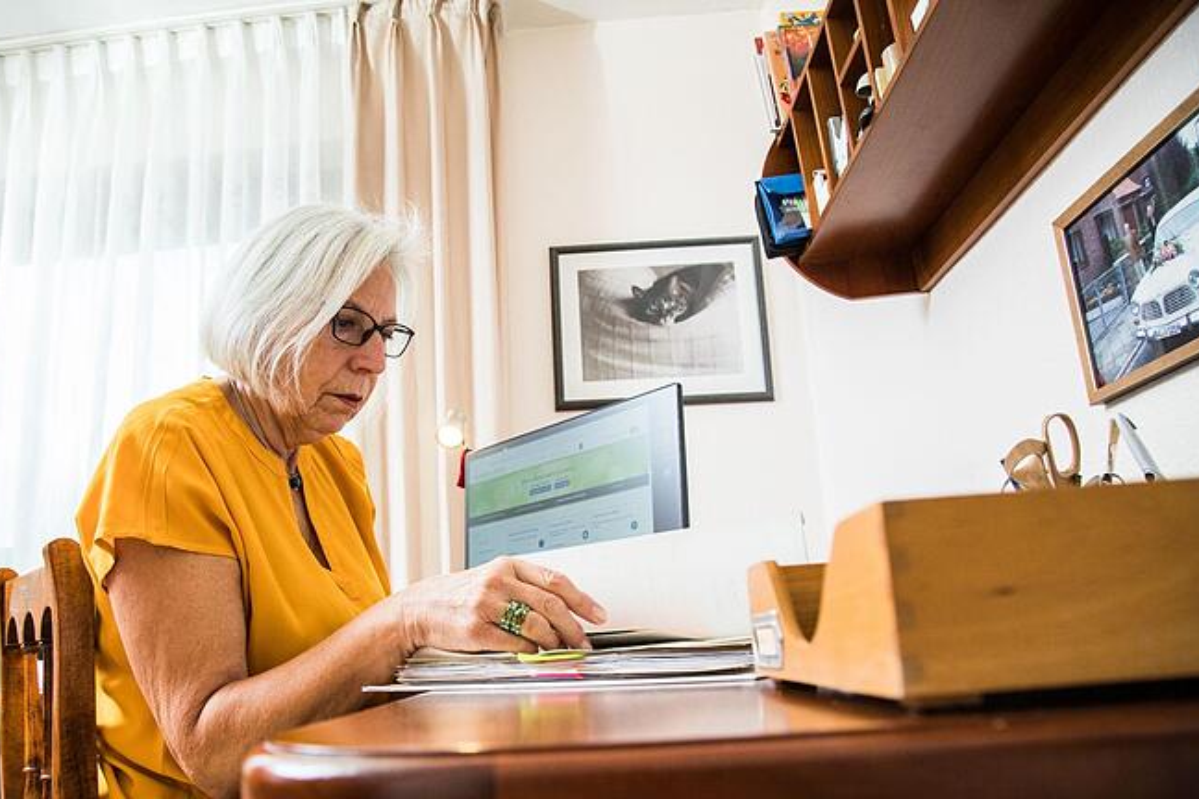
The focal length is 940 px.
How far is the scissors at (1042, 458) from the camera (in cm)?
106.0
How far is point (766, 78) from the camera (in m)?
1.97
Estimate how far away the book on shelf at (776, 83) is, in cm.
188.1
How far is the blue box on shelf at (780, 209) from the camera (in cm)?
178.0
